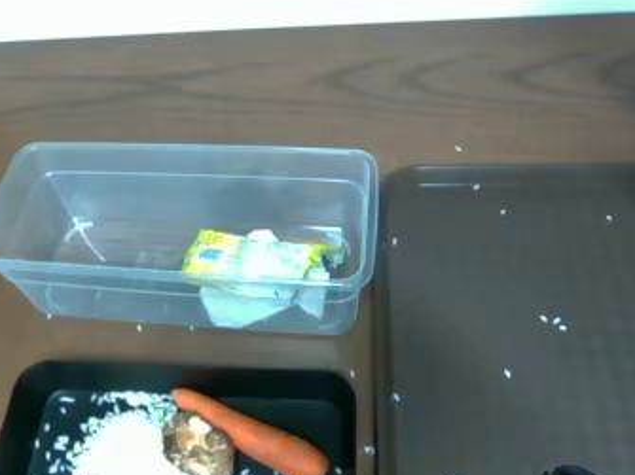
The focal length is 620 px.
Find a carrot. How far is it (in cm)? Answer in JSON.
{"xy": [266, 443], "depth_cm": 45.6}
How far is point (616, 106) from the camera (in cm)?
62.0
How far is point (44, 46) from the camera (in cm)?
79.6
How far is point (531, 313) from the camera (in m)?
0.509
